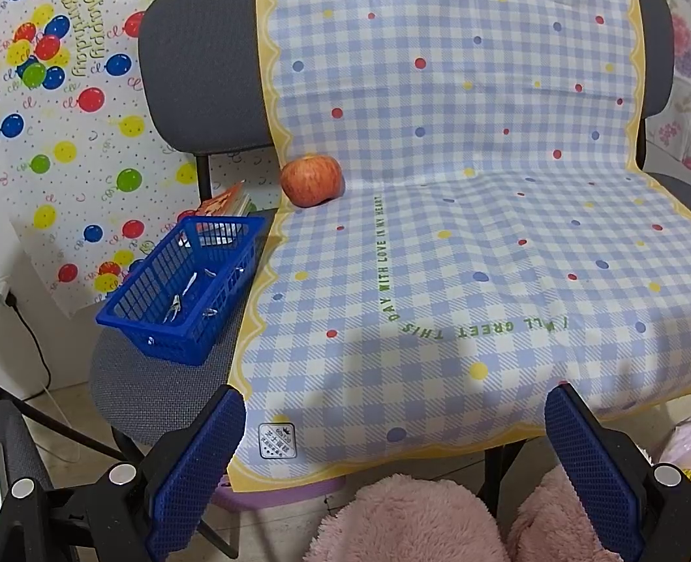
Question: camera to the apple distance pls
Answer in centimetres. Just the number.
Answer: 50.4

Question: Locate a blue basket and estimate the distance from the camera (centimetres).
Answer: [187, 287], 42.0 cm

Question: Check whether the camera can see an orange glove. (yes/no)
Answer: No.

